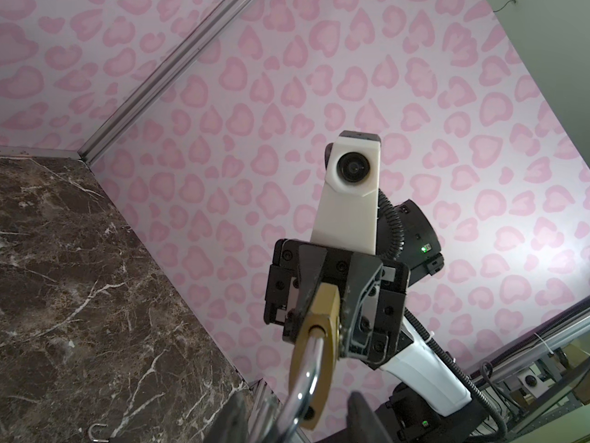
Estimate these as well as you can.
Q1. Range to the point at x=353, y=3?
A1. 69.6 centimetres

Q2. Range to the point at x=430, y=322?
A2. 78.6 centimetres

Q3. Range to the point at x=221, y=397?
A3. 67.9 centimetres

Q4. Range to the point at x=86, y=420?
A4. 43.1 centimetres

Q5. Range to the point at x=19, y=45?
A5. 47.6 centimetres

Q6. Range to the point at x=126, y=269?
A6. 66.6 centimetres

